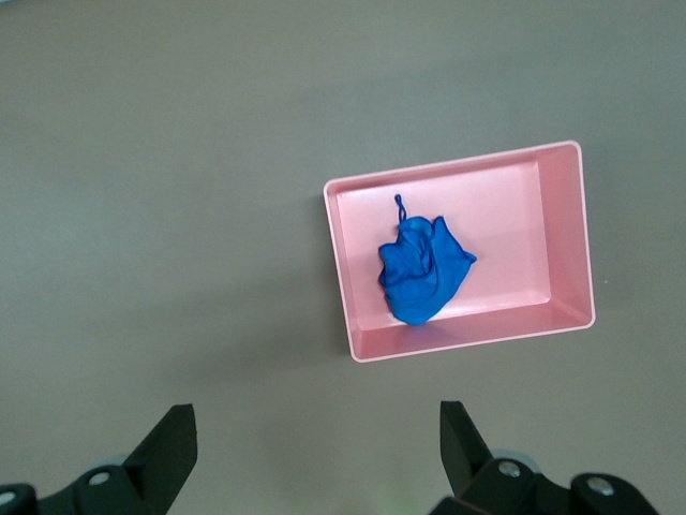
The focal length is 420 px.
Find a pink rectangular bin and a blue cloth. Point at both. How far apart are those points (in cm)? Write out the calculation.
Pink rectangular bin: pixel (512, 208), depth ≈ 61.2 cm
Blue cloth: pixel (427, 265), depth ≈ 59.5 cm
Offset across the image ≈ 15.6 cm
Depth offset = 61.2 − 59.5 = 1.7 cm
Total distance = √(offset across the image² + depth offset²) = √(15.6² + 1.7²) = 15.7 cm
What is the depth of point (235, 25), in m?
0.583
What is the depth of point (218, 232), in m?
0.628
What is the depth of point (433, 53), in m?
0.582
